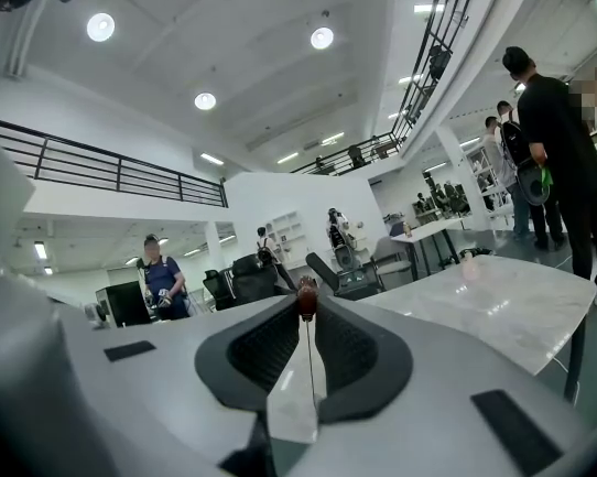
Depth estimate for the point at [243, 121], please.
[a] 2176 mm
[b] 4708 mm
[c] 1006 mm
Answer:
b
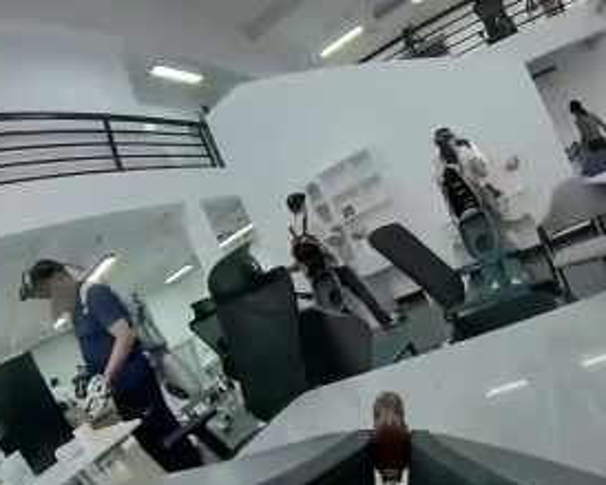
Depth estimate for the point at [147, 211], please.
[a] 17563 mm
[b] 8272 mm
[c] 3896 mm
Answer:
c
